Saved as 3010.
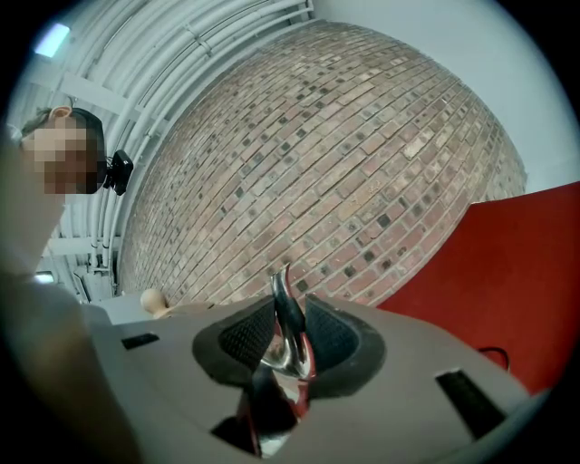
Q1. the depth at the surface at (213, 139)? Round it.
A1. 63 centimeters

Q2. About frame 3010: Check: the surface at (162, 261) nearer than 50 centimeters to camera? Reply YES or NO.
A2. NO

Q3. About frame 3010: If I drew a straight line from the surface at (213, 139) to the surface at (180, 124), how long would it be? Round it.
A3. 56 centimeters

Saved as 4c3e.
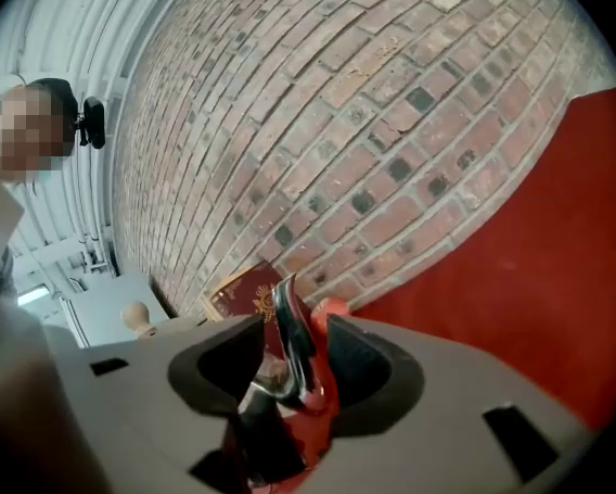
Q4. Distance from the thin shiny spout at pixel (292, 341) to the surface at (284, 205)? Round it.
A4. 28 centimeters

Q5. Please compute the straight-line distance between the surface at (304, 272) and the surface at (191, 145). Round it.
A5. 50 centimeters

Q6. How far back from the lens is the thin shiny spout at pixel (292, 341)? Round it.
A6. 11 centimeters

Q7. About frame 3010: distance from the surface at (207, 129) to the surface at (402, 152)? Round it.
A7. 102 centimeters

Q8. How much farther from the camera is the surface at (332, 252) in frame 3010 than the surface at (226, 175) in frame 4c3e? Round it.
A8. 10 centimeters

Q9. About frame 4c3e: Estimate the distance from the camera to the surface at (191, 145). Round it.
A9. 37 centimeters

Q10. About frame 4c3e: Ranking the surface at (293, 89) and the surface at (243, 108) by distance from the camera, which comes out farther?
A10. The surface at (243, 108)

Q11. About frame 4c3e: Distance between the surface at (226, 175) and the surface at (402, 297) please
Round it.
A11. 48 centimeters

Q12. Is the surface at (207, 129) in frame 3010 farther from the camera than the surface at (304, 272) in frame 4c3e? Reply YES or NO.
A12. YES

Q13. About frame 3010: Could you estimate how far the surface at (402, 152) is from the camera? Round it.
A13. 39 centimeters

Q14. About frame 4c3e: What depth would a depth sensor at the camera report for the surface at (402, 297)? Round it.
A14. 28 centimeters

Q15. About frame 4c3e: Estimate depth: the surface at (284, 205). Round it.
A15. 34 centimeters

